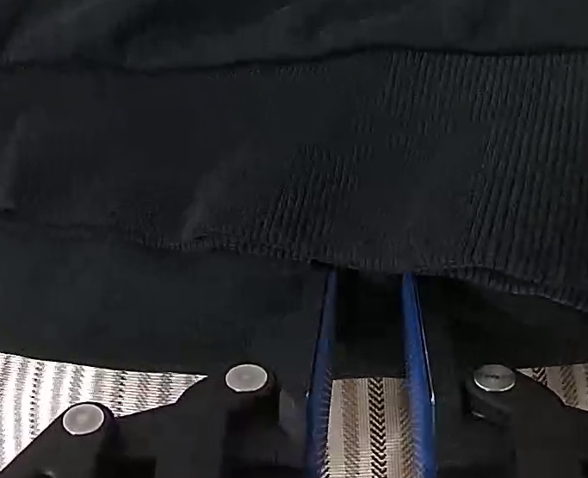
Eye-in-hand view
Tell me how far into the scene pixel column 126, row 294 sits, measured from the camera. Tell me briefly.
0.148 meters, roughly.
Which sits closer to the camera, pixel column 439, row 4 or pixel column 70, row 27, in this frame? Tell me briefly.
Pixel column 439, row 4.
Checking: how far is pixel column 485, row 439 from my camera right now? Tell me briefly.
It's roughly 0.071 meters from the lens.
